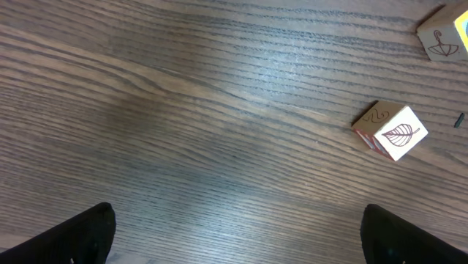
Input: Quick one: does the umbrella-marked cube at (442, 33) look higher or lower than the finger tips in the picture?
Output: Higher.
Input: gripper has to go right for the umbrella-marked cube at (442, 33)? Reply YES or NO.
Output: YES.
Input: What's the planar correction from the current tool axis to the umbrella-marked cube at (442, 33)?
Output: Right 143 mm, then up 62 mm.
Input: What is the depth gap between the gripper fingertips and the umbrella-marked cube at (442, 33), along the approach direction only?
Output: Roughly 104 mm.
